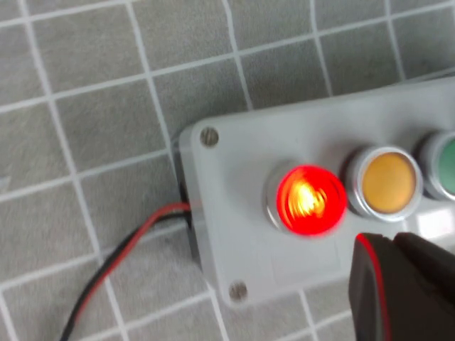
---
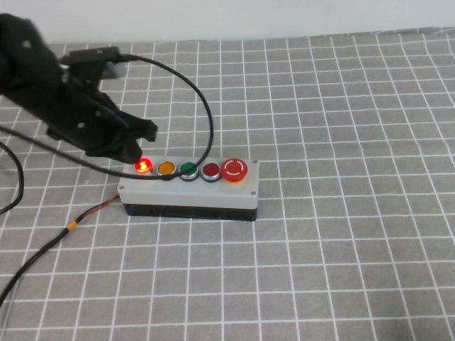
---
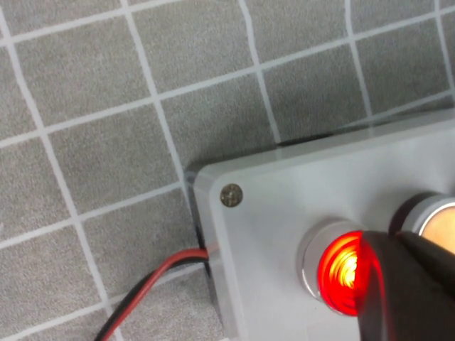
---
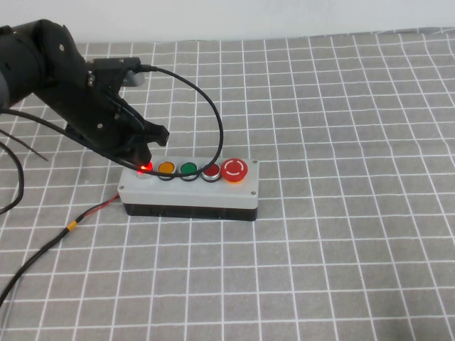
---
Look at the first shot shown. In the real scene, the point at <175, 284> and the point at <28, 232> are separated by 0.074m, point to point.
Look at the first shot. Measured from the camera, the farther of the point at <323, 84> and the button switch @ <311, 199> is the point at <323, 84>.
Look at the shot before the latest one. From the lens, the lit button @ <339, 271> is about 0.119m away.
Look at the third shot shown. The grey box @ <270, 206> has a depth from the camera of 0.125m.
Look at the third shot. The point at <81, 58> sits 0.173m from the camera.
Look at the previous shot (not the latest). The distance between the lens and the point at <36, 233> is 0.175m.
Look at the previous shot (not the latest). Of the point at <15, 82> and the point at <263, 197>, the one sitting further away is the point at <15, 82>.
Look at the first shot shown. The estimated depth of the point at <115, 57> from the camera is 0.212m.
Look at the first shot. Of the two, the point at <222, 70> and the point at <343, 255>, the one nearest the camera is the point at <343, 255>.
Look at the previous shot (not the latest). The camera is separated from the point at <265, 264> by 0.126m.
